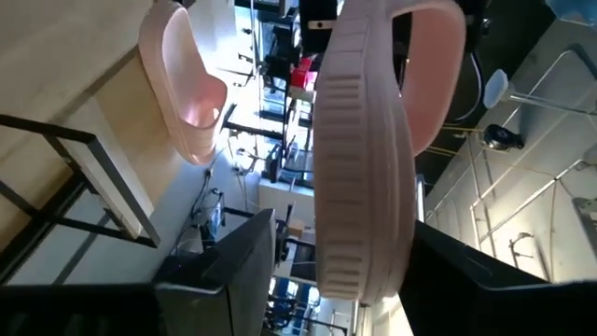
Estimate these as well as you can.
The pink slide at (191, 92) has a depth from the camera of 427 millimeters.
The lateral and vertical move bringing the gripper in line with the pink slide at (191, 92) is 171 millimeters to the left and 7 millimeters up.
